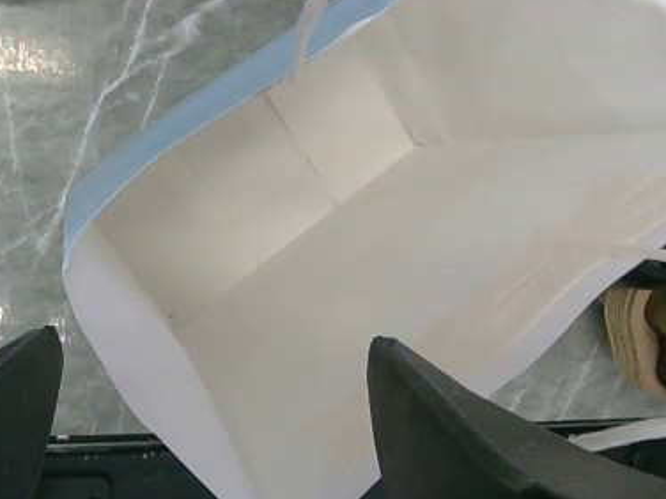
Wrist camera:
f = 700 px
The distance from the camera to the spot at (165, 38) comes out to 41.7cm.
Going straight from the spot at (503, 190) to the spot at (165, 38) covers 22.6cm.
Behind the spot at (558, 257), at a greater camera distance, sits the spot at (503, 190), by 7.8cm.
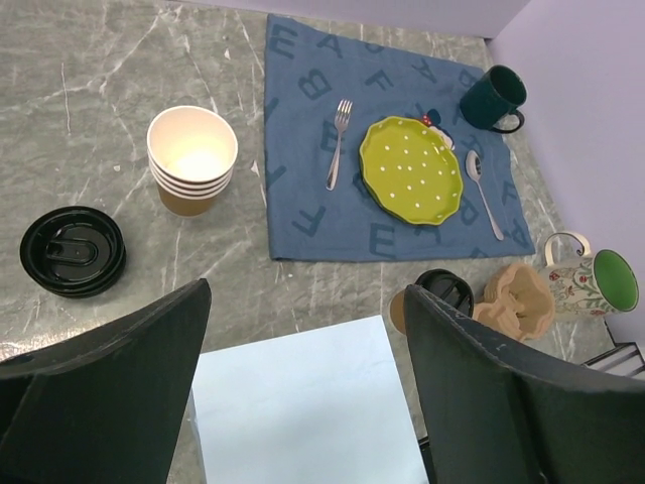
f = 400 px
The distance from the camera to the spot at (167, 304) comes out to 11.5cm.
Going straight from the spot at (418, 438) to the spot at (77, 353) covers 54.1cm.
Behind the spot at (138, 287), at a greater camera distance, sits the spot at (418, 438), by 7.1cm.
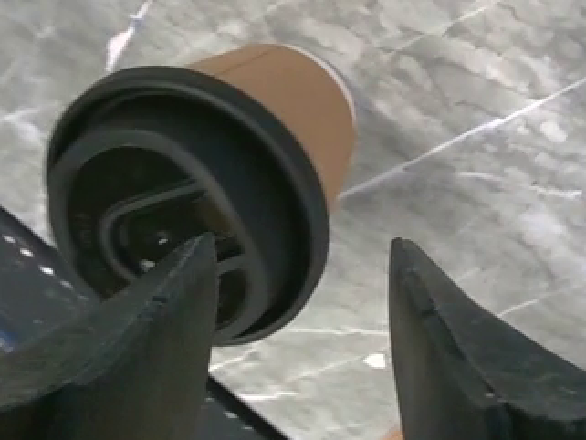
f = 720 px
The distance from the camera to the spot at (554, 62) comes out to 24.5cm.
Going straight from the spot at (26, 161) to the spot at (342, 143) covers 16.8cm.
